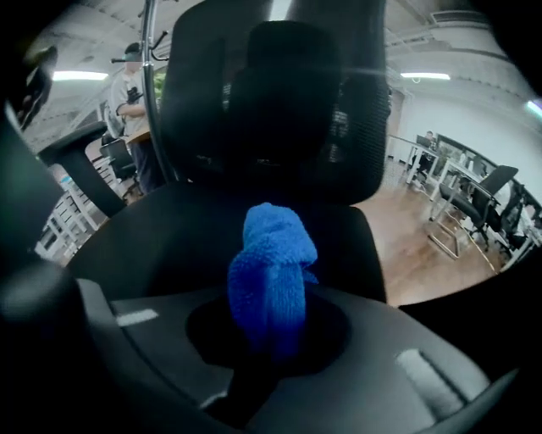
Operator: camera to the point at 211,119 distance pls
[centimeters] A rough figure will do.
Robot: 18 centimeters
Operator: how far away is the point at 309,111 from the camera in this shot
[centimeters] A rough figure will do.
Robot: 14 centimeters
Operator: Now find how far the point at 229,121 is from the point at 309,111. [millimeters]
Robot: 125 millimeters
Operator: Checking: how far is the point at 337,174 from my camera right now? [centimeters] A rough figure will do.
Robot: 19 centimeters
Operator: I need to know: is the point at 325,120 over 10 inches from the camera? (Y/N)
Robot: N
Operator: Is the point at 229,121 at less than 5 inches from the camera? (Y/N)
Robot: N
